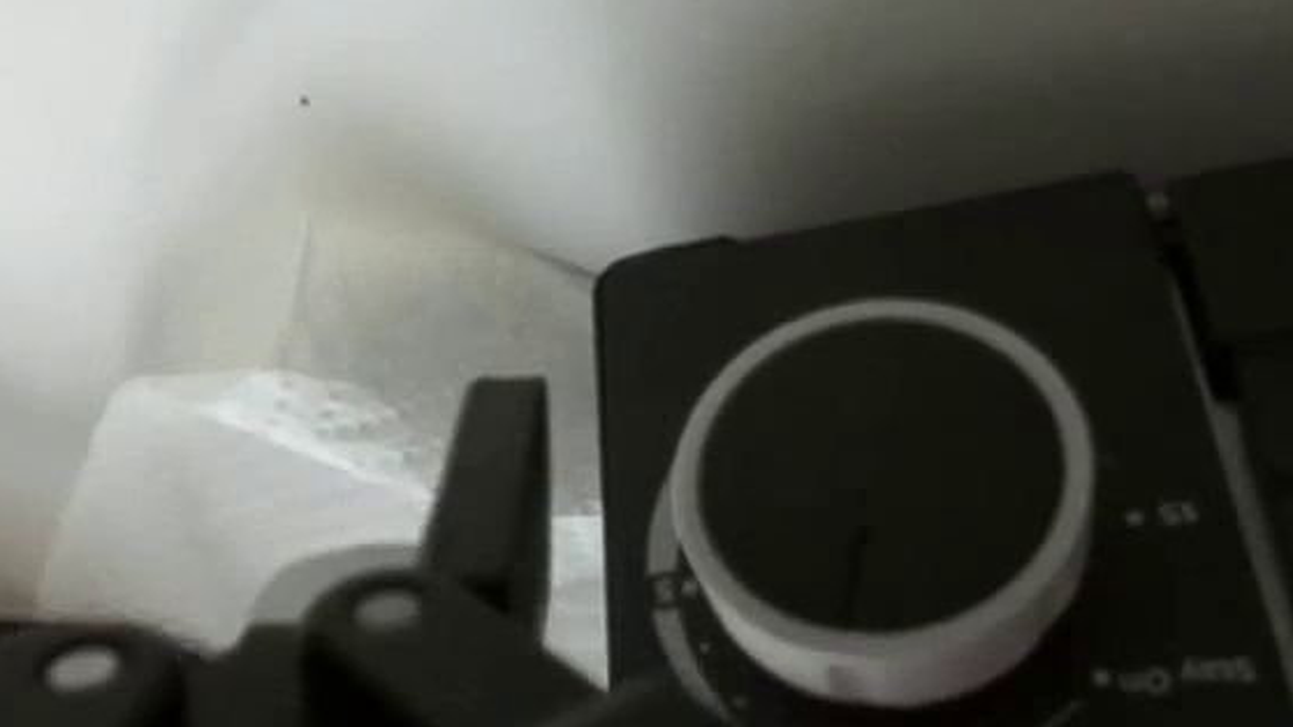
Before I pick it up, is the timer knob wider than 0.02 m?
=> Yes.
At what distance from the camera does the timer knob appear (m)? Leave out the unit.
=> 0.176
